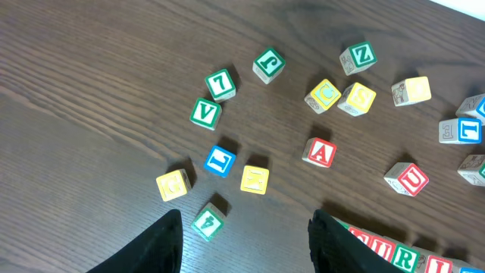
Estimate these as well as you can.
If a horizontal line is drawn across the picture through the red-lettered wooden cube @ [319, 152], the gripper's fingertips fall below it.
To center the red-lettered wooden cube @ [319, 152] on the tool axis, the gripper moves 9.2 cm right and 7.7 cm down.
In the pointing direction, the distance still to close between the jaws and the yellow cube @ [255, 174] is 17.5 cm.
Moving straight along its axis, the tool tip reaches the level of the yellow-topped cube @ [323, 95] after 22.6 cm.
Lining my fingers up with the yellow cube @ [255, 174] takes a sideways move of 1.3 cm right.
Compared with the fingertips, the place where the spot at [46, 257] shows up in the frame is lower.
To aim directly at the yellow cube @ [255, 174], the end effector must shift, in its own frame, down.
